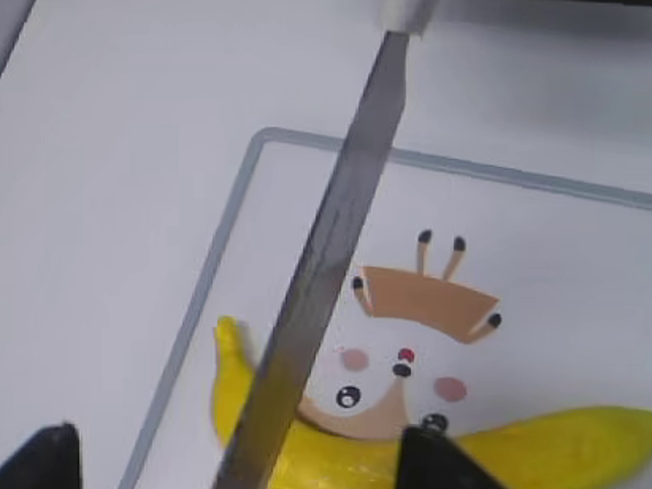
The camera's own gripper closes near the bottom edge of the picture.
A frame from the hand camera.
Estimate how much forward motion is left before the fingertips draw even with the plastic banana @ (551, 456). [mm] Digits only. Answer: 150
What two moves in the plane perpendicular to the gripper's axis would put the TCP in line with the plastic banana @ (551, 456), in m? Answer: right 0.120 / down 0.093
